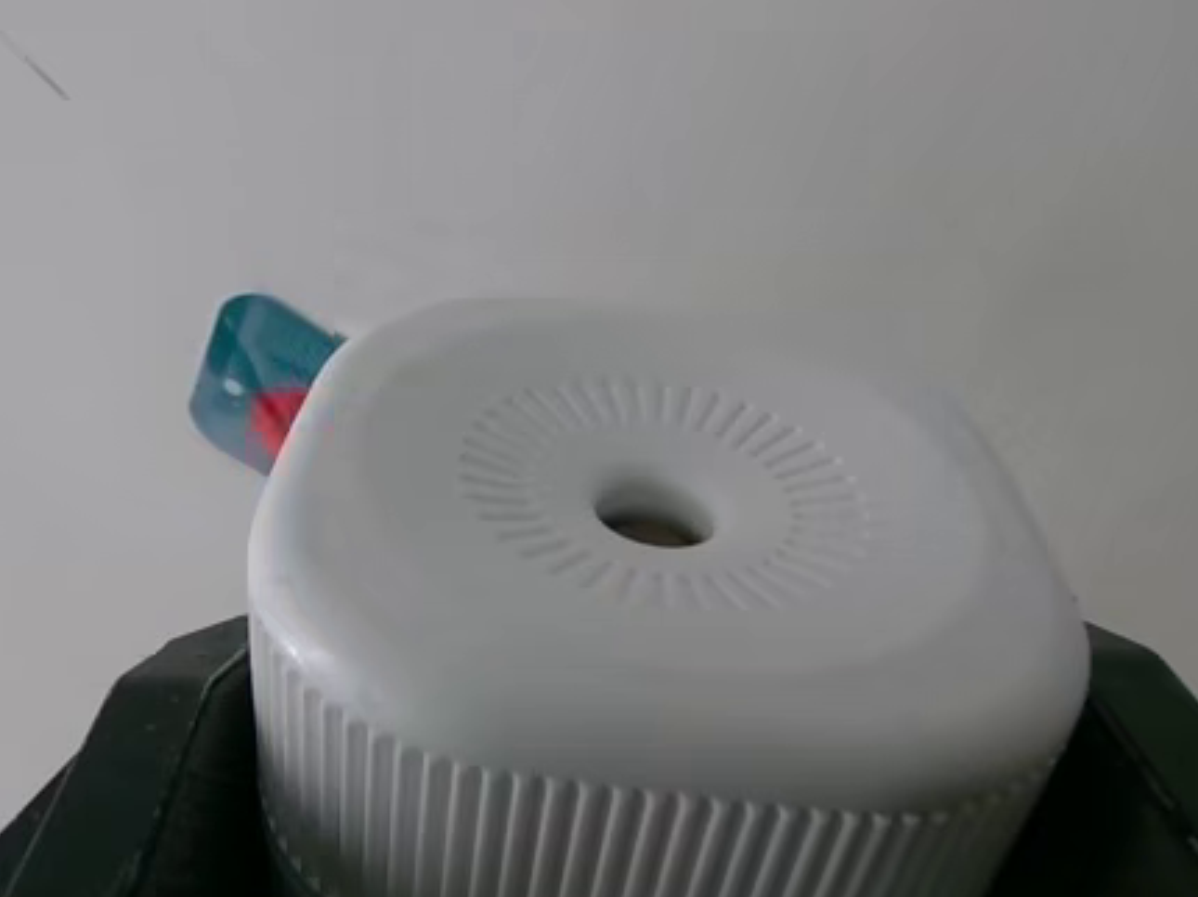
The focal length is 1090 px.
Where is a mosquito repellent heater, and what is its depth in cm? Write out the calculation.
Pixel: (670, 653)
Edges: (254, 678), (1055, 758)
Size in pixels = √((1055 − 254)² + (758 − 678)²) = 805 px
Actual size ≈ 5.0 cm
Distance from the camera = focal length × actual size ÷ size in pixels = 1090 × 5.0 ÷ 805 = 6.8 cm
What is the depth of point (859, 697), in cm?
6.3
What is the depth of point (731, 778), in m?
0.06
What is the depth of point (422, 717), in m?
0.06
